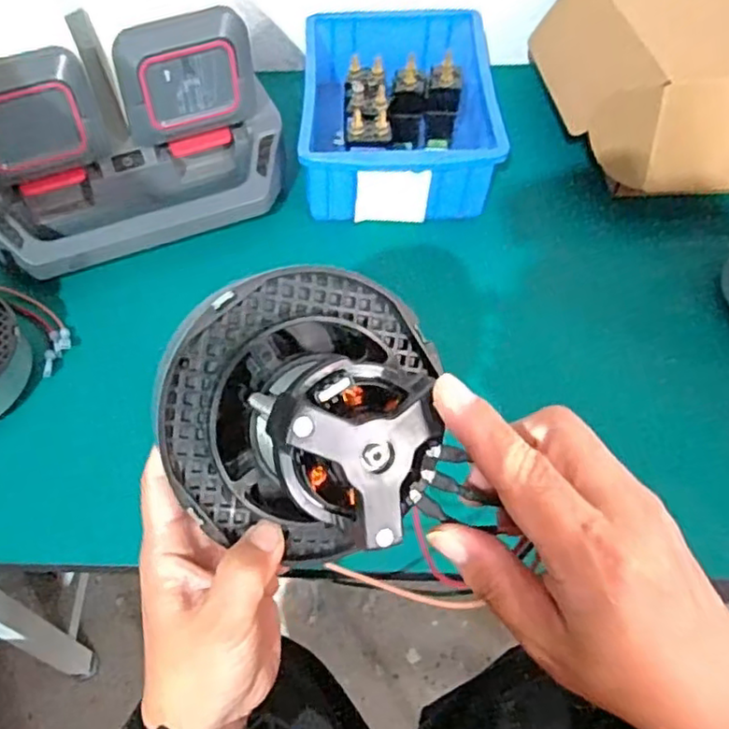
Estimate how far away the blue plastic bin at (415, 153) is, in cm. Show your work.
Edge pixels: (409, 10), (409, 223)
True size ~ 20.8 cm
Apparent size = 223 - 10 = 213 px
Focal length ~ 640 px
Distance from the camera = focal length * true size / apparent size = 640 * 20.8 / 213 = 62.5 cm
